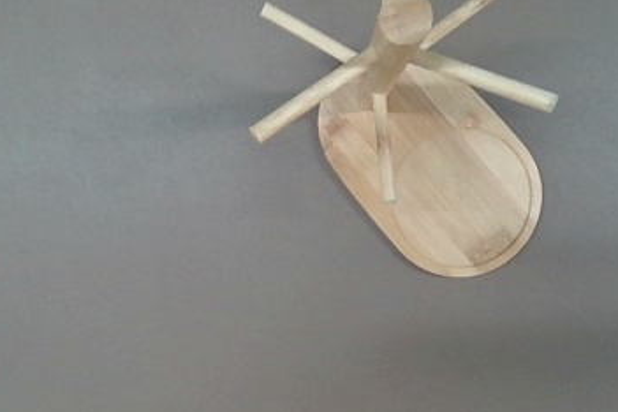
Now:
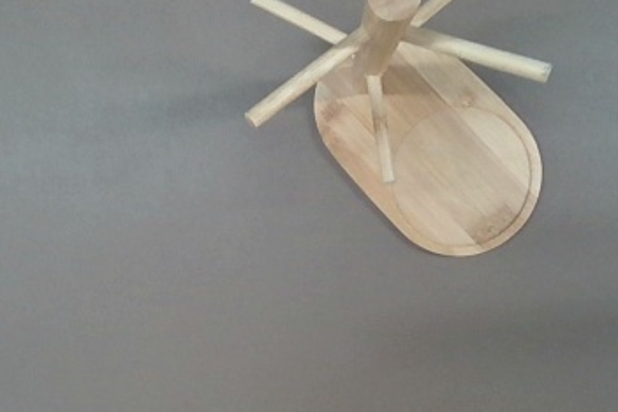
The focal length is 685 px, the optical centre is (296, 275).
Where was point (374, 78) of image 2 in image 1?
[379, 96]
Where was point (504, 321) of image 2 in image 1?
[497, 344]
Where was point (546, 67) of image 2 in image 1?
[552, 98]
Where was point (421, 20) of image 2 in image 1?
[430, 42]
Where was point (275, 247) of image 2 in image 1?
[272, 259]
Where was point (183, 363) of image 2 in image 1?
[174, 370]
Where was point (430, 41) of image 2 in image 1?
[438, 64]
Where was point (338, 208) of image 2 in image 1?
[337, 223]
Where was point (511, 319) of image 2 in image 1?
[504, 342]
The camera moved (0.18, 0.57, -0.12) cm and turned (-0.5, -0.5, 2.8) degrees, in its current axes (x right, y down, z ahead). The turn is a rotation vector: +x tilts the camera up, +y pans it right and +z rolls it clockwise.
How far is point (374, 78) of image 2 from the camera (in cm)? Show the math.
Match in image 1: (379, 96)
Lens distortion: small
With the camera's turn undone = (379, 96) rotated by (0.5, 0.5, -2.8) degrees = (376, 85)
Parallax in y = 85 − 78 = 7 px, too small to triangulate
Estimated depth ≈ 47.3 cm
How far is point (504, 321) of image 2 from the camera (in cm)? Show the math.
Match in image 1: (497, 344)
Lens distortion: small
With the camera's turn undone = (497, 344) rotated by (0.5, 0.5, -2.8) degrees = (506, 328)
Parallax in y = 328 − 321 = 7 px, too small to triangulate
Estimated depth ≈ 61.2 cm
